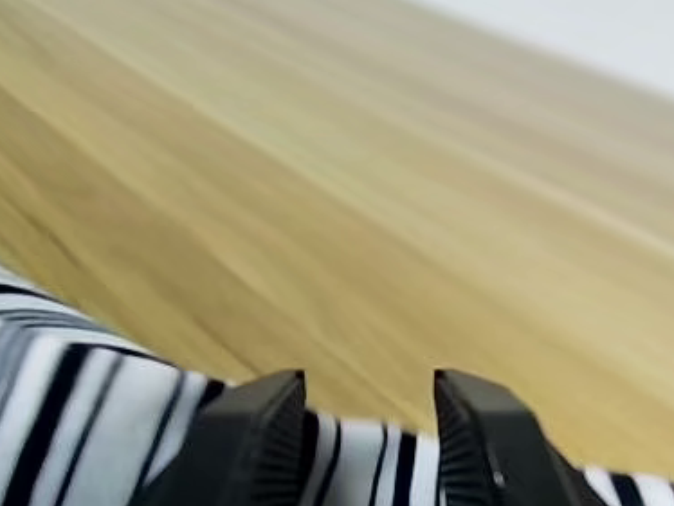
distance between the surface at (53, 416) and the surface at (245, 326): 70 mm
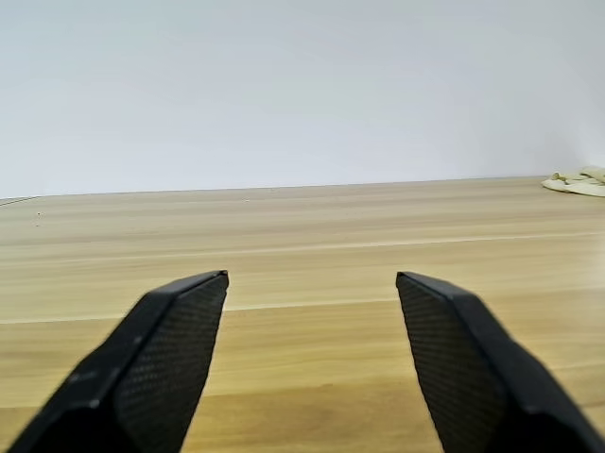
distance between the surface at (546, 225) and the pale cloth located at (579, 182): 256 mm
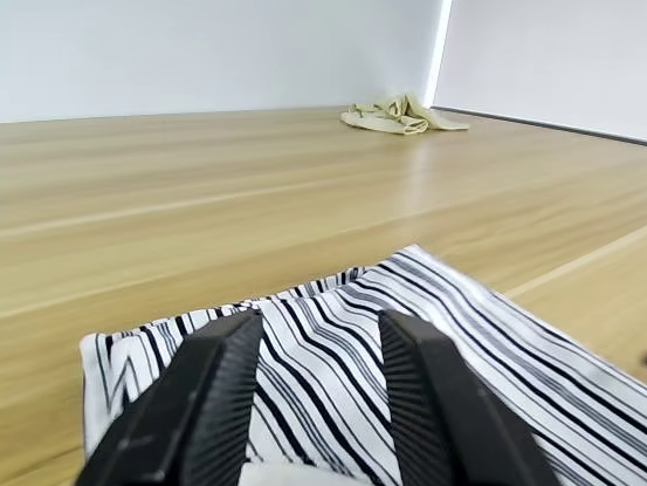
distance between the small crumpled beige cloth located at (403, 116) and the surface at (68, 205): 615 mm
